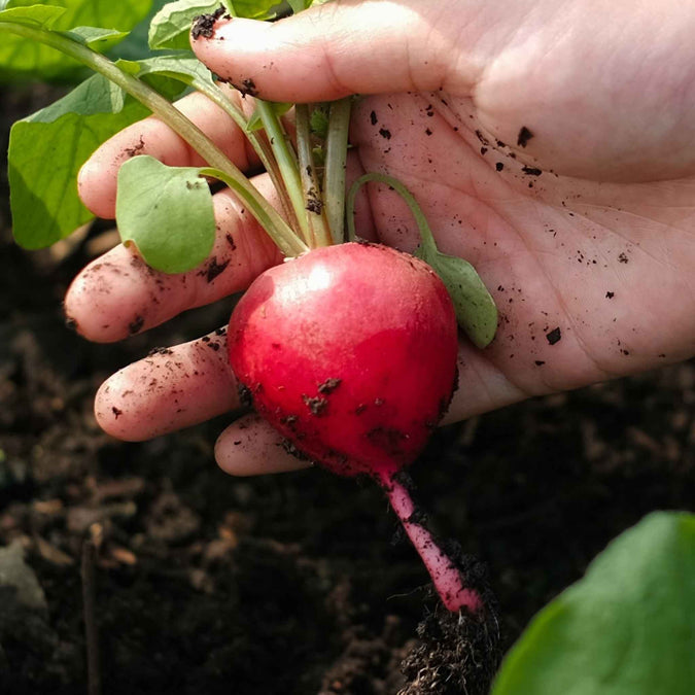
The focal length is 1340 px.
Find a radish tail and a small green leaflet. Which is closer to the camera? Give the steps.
Radish tail: pixel (431, 551), depth ≈ 31.4 cm
Small green leaflet: pixel (76, 144), depth ≈ 37.5 cm
Compare the depths: 31.4 < 37.5
Closer: radish tail
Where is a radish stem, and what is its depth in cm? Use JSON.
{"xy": [337, 167], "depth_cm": 34.3}
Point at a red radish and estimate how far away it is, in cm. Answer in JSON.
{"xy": [354, 370], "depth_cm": 31.3}
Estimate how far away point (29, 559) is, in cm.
37.2
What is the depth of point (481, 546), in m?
0.39
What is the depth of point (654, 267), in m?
0.35
